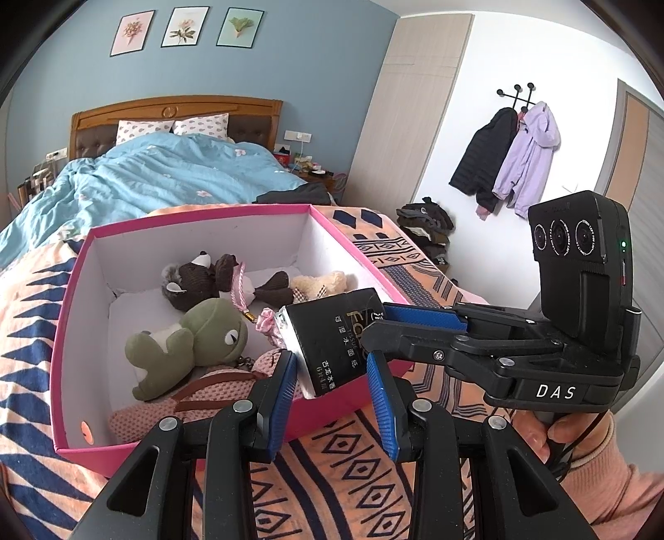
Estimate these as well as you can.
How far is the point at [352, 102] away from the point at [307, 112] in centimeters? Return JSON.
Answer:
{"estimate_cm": 42.3}
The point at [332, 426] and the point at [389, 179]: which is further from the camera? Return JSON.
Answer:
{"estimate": "point at [389, 179]"}
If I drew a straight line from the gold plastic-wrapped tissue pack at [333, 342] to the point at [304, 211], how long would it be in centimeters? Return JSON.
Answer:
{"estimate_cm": null}
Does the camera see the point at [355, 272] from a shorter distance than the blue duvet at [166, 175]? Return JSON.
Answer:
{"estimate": true}
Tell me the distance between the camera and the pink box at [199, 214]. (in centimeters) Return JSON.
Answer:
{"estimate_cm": 24.6}
